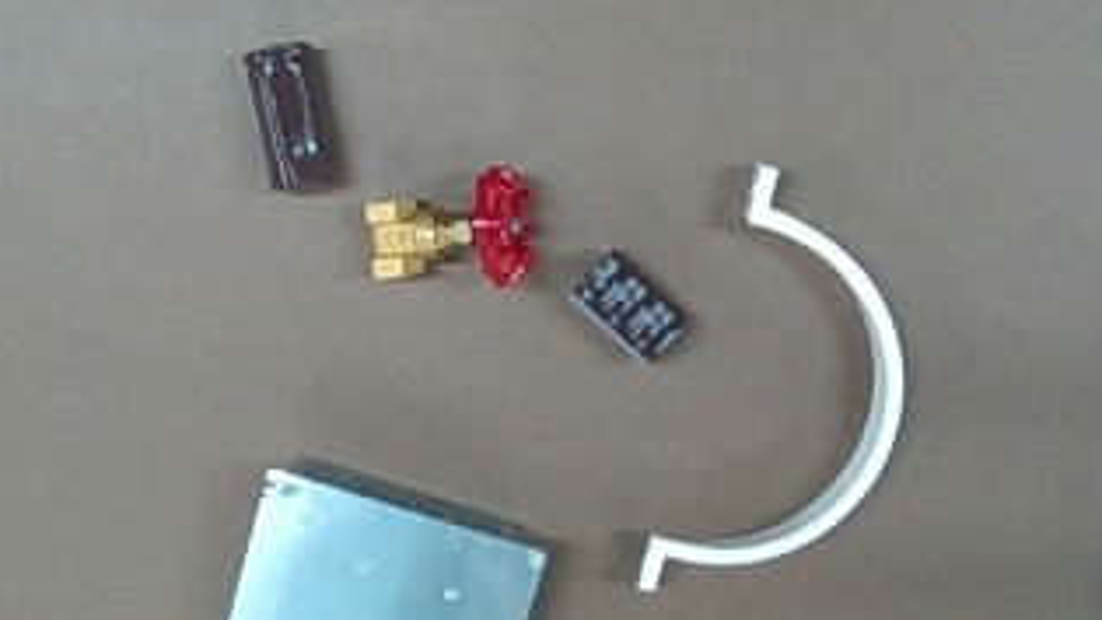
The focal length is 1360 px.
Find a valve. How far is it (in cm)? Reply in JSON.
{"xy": [460, 232], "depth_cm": 59.8}
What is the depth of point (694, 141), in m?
0.609
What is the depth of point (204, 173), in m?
0.623
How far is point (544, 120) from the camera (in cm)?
61.1
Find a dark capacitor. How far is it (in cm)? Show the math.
Pixel: (295, 117)
Edges: (280, 47), (312, 194)
Apparent span = √((312 − 280)² + (194 − 47)²) = 150 px
Physical span ≈ 6.4 cm
Depth = focal length × physical span / apparent span = 1360 × 6.4 / 150 = 58.0 cm
